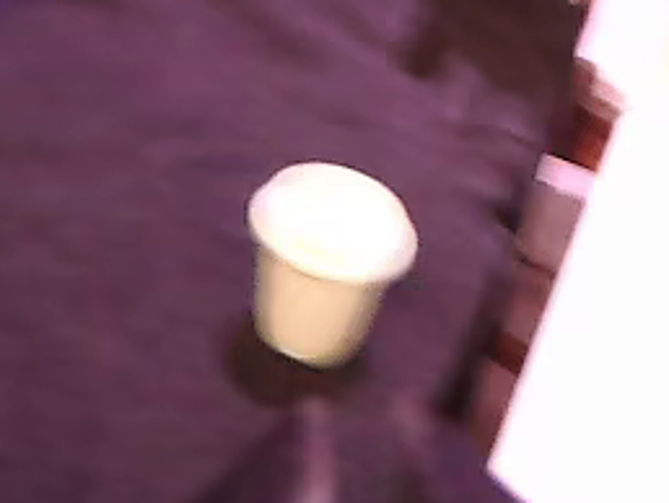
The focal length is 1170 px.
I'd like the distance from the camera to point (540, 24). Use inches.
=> 18 inches.
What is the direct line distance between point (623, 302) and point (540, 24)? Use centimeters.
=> 15 centimeters.
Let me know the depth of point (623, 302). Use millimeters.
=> 334 millimeters.
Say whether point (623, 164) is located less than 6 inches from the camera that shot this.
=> No.
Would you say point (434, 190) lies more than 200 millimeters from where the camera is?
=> Yes.
